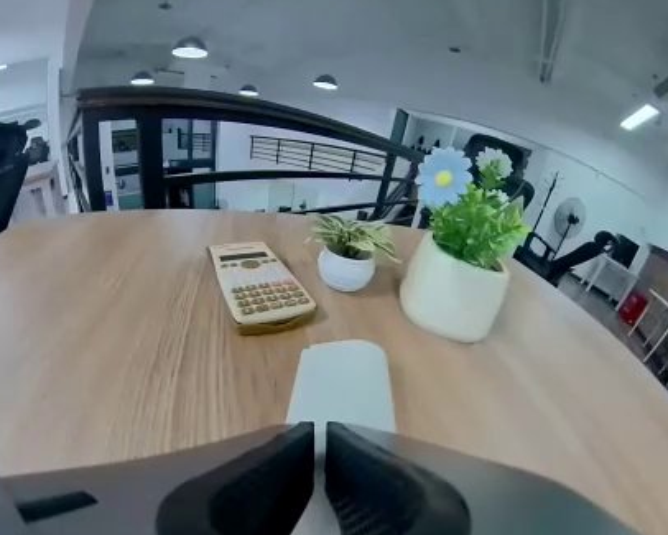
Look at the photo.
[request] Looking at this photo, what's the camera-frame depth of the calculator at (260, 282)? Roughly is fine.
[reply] 23 centimeters
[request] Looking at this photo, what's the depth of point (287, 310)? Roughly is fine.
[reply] 20 centimeters
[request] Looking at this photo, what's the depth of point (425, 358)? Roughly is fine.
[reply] 20 centimeters
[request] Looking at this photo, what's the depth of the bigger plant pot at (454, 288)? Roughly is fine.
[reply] 21 centimeters
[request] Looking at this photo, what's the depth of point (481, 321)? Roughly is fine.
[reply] 22 centimeters
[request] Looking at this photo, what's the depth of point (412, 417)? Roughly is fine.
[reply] 14 centimeters
